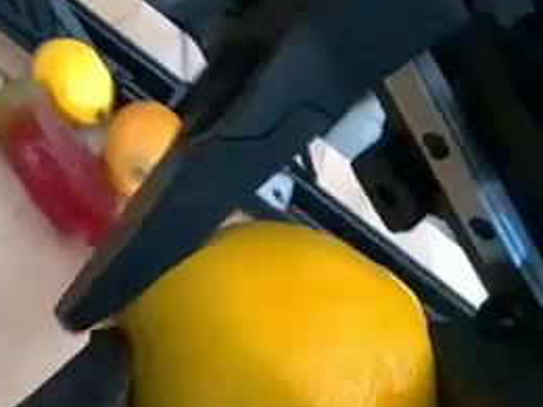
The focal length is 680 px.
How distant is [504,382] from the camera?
0.278 feet

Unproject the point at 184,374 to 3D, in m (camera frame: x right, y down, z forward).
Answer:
(-0.012, 0.023, 0.089)

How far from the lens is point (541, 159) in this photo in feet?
0.460

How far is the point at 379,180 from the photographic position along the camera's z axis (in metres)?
0.165

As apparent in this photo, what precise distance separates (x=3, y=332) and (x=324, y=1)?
27.4cm

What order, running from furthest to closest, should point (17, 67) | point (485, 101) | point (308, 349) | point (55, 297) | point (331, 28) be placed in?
1. point (17, 67)
2. point (55, 297)
3. point (485, 101)
4. point (331, 28)
5. point (308, 349)

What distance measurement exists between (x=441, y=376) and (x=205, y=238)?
0.046 m

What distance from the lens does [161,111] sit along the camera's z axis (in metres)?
0.450

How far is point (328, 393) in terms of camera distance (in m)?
0.087

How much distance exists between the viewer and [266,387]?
3.39 inches

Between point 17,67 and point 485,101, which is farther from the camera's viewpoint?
point 17,67

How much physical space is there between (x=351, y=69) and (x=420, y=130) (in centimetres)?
3.6

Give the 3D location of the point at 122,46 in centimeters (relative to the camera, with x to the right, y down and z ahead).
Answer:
(-11.9, -12.4, 53.9)

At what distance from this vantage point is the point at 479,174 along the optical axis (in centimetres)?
14.7

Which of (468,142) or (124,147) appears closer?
(468,142)

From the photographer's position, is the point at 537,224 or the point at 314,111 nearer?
the point at 314,111

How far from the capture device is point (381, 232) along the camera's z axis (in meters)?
0.602

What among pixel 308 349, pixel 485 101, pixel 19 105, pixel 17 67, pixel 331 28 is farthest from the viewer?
pixel 17 67

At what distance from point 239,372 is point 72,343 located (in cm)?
28.5

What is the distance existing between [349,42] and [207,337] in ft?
0.181

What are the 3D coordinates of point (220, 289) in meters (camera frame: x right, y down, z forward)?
(-0.007, 0.012, 0.094)

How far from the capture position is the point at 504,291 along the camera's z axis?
15.9cm
